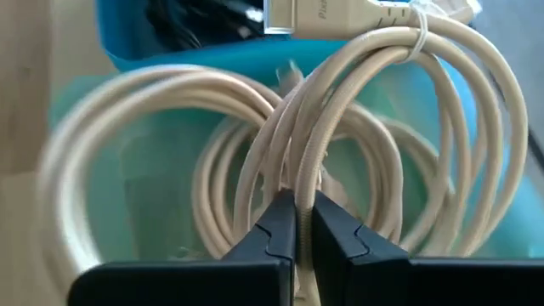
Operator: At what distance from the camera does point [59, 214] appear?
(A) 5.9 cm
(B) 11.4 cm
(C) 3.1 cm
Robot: (B)
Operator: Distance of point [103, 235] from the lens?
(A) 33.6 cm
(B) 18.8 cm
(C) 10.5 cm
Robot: (B)
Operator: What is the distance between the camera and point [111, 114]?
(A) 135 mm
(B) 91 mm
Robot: (A)
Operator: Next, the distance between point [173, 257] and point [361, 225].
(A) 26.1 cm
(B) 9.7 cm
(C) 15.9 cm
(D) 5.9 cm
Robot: (C)
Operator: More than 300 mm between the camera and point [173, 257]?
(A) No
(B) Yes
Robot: (A)
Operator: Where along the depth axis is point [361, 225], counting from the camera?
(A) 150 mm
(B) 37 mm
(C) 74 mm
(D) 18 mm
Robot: (C)
